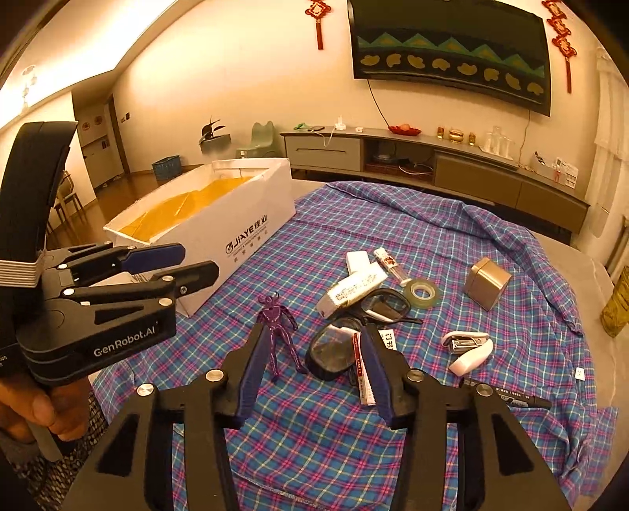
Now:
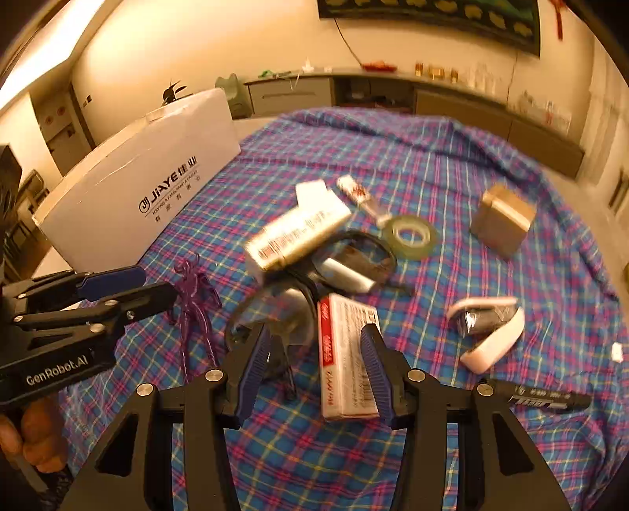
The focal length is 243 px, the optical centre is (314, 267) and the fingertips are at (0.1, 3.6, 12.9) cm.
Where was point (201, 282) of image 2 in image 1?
[282, 311]
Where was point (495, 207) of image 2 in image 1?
[481, 274]
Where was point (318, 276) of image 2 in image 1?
[365, 313]
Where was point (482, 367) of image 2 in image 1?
[460, 372]
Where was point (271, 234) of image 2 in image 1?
[342, 285]
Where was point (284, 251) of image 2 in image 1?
[350, 297]
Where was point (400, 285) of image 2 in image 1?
[413, 323]
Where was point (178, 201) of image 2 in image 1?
[251, 248]
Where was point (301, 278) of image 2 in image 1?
[356, 314]
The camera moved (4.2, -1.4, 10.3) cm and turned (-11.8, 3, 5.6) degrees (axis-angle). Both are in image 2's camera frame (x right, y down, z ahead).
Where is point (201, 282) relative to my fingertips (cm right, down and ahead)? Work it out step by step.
In image 1: (282, 311)
Lens distortion: too large to triangulate
Estimated depth ≈ 18.2 cm
Right of the camera ≈ -9.1 cm
Down from the camera ≈ 1.2 cm
Offset = (right, down, depth) - fingertips = (-9.1, 1.2, 18.2) - (0.1, 3.6, 12.9) = (-9.2, -2.4, 5.3) cm
Between the fingers? no
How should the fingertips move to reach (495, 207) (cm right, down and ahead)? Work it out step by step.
In image 1: (481, 274)
Lens distortion: large, but it has little effect on this depth
Without the rotation = (481, 274) rotated by (11.8, -3, -5.6) degrees = (464, 208)
Parallax in x = 464 - 495 = -31 px
Pixels from centre = 464 - 314 = 150 px
Depth = (focal length * move right - pixels from centre * move ahead) / parallax = (243 * 4.2 - 150 * 10.3) / (-31) = (1020.6 - 1545) / (-31) = -524.4 / (-31) = 16.9 cm
Right of the camera ≈ 16.4 cm
Down from the camera ≈ -5.4 cm
Offset = (right, down, depth) - fingertips = (16.4, -5.4, 16.9) - (0.1, 3.6, 12.9) = (16.3, -9.0, 4.0) cm
Between the fingers? no
